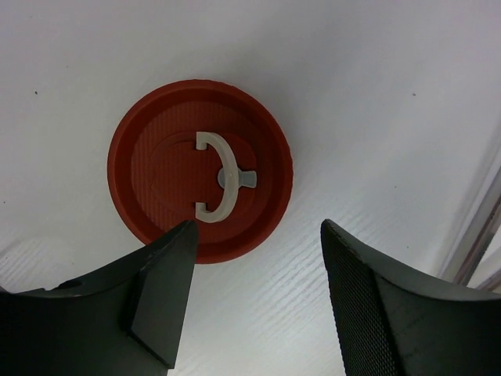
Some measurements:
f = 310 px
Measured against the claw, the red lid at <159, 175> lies left.
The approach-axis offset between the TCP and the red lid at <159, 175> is 4.5 centimetres.
